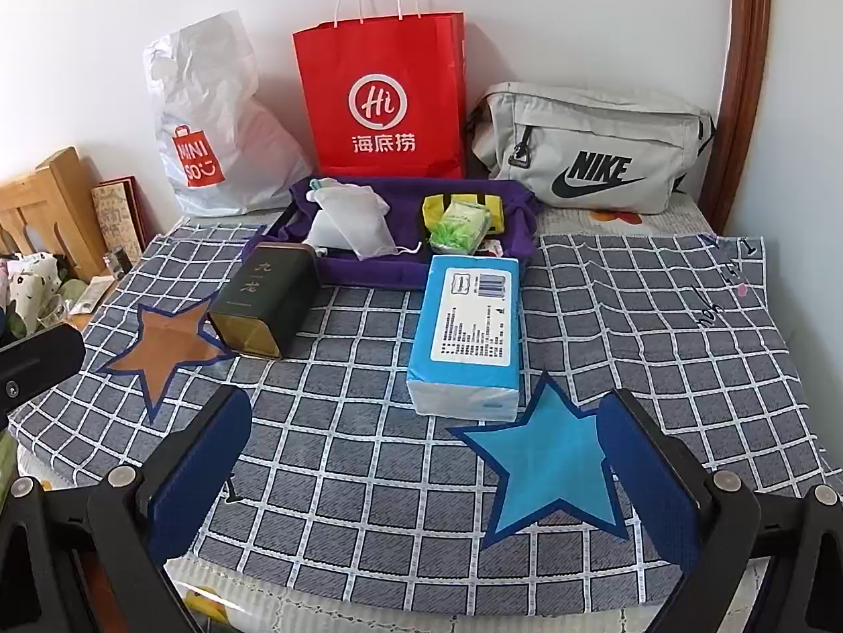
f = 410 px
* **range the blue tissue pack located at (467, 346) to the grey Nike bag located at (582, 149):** 36.1 cm.
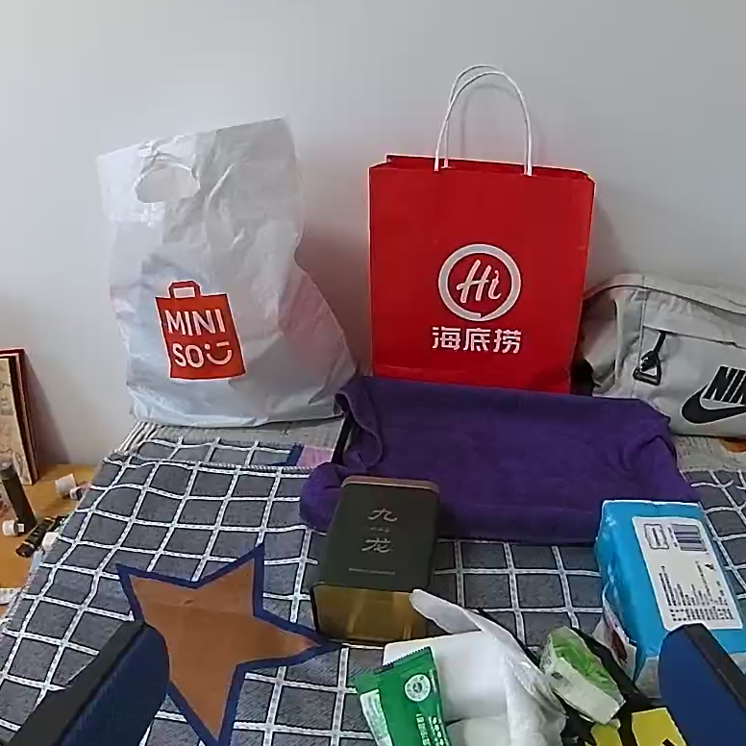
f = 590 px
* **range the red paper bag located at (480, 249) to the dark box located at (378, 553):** 34.0 cm.
